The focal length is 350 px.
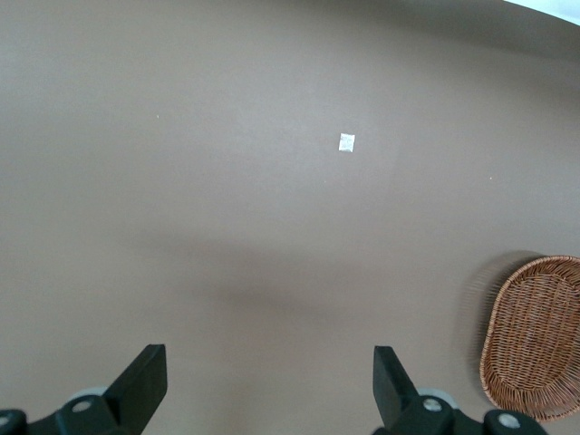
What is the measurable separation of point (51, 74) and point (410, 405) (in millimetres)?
681

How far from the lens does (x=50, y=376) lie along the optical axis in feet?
2.031

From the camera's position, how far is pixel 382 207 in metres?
0.604

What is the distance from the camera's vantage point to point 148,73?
0.559 metres

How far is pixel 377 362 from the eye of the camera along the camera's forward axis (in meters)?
0.129

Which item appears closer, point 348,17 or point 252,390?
point 348,17

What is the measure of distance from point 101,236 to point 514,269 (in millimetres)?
723

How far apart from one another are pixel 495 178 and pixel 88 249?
70.8 cm

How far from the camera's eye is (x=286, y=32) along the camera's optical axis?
0.558 m

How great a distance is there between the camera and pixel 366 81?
0.573 meters

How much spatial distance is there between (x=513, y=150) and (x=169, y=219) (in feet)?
1.962

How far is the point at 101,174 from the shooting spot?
579mm

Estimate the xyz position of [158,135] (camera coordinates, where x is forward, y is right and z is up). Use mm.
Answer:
(573, -220, 142)

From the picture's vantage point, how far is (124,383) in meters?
0.107

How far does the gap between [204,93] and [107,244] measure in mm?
301

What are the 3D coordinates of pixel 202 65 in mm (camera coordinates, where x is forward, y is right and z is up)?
(561, -144, 251)

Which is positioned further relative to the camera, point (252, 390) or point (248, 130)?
point (252, 390)

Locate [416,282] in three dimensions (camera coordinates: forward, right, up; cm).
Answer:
(62.5, 22.1, -10.7)

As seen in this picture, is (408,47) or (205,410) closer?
(408,47)

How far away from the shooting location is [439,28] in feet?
1.857

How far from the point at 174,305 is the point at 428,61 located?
0.595 meters
